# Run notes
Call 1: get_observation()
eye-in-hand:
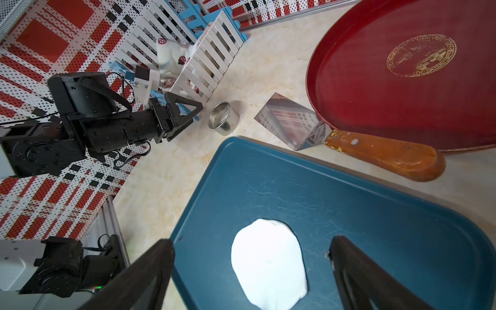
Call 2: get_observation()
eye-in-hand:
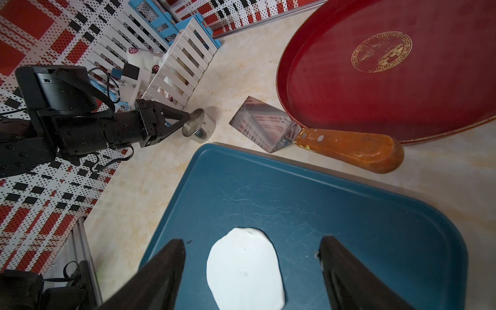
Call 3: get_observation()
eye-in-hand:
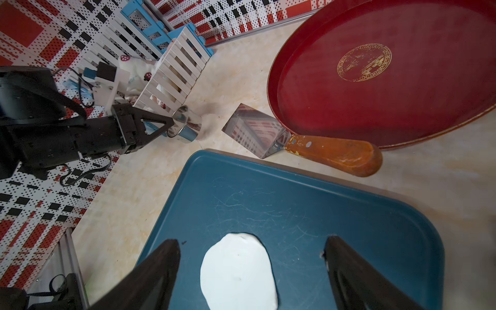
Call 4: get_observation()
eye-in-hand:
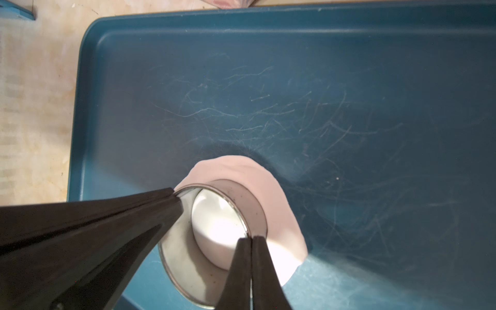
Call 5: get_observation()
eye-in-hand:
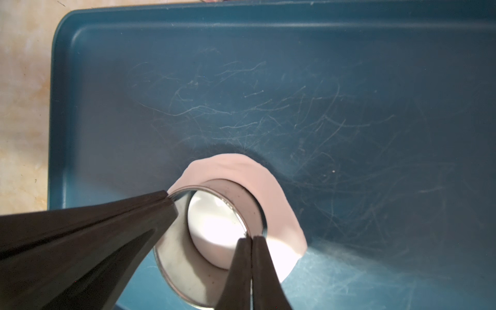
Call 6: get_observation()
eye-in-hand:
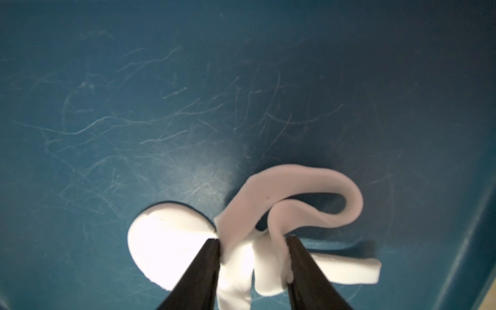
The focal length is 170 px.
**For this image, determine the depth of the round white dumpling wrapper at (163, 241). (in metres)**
About 0.112 m

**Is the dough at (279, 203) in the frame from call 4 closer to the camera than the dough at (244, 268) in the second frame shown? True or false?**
True

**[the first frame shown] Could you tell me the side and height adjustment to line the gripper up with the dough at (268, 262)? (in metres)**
0.025 m right / 0.141 m down

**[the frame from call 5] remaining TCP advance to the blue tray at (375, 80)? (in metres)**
About 0.042 m

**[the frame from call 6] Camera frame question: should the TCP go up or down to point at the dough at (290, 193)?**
Up

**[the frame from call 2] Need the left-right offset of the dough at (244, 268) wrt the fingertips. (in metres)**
0.006 m left

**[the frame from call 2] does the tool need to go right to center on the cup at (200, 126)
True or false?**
False

